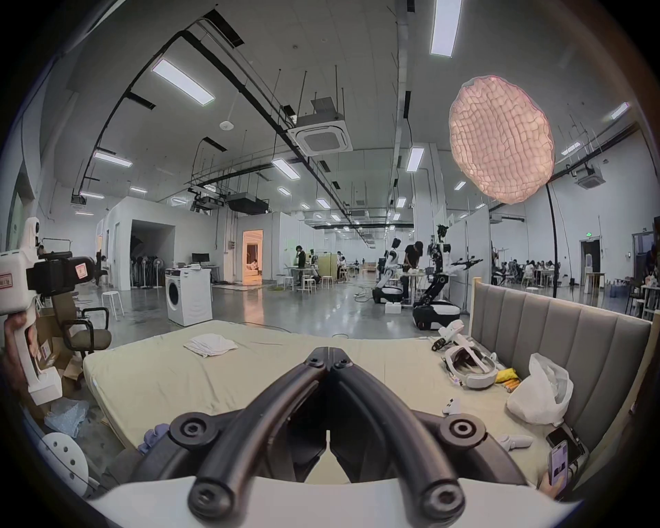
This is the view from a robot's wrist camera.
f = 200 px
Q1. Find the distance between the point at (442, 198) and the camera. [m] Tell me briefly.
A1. Around 5.57 m.

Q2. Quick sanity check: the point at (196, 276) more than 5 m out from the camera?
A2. no

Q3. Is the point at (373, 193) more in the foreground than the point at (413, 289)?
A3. no

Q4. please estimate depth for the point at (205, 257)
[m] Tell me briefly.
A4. The camera is 7.01 m from the point at (205, 257).

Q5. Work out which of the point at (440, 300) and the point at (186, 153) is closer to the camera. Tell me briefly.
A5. Should be the point at (440, 300).

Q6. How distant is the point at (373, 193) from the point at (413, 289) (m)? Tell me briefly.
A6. About 5.60 m.

